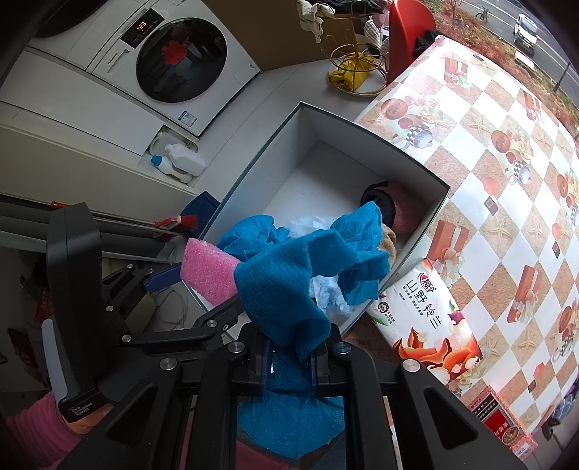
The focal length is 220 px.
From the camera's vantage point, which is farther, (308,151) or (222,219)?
(308,151)

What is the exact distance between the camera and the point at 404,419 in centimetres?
4.7

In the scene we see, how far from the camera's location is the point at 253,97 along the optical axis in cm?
108.8

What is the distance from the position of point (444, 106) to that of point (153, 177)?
43.31 inches

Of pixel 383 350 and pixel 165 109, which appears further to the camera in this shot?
pixel 165 109

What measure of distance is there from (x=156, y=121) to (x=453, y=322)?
1.38 meters

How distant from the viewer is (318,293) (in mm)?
248

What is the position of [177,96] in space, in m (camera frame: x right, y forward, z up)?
(-0.598, 0.851, 0.786)

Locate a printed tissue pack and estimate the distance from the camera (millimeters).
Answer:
(423, 318), 202 millimeters

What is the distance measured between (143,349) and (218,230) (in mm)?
198

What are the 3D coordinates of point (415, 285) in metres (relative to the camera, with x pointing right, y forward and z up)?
(0.132, 0.211, -0.041)

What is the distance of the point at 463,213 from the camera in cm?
24.6

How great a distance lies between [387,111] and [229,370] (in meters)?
0.39

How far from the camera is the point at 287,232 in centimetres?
24.6

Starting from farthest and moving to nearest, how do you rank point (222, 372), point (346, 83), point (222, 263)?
point (346, 83), point (222, 263), point (222, 372)

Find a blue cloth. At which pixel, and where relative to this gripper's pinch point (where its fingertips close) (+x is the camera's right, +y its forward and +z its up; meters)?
(286, 286), offset (-0.003, -0.057, 0.024)

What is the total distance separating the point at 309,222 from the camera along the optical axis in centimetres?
24.8

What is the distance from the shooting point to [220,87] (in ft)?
3.23

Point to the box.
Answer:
(412, 250)

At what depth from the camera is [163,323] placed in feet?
3.80
